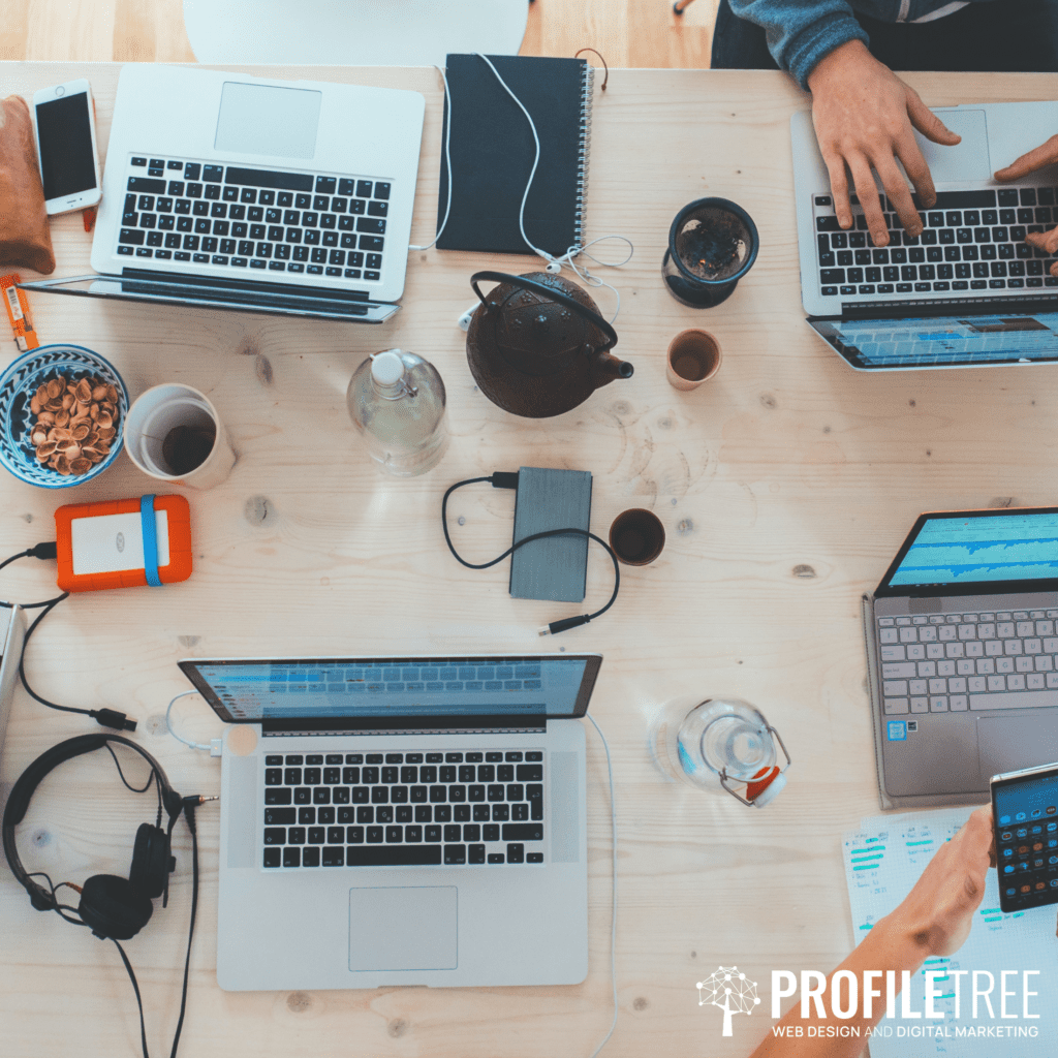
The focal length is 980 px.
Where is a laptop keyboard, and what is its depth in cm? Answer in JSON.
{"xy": [403, 809], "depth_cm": 96.1}
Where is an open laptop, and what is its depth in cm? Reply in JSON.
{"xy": [402, 819], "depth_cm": 95.9}
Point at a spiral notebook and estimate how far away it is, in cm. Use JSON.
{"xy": [514, 152], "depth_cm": 104.2}
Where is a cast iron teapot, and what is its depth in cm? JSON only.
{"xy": [538, 344], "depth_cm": 84.4}
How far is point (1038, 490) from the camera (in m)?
1.029
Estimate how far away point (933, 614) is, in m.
0.994
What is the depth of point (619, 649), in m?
0.998
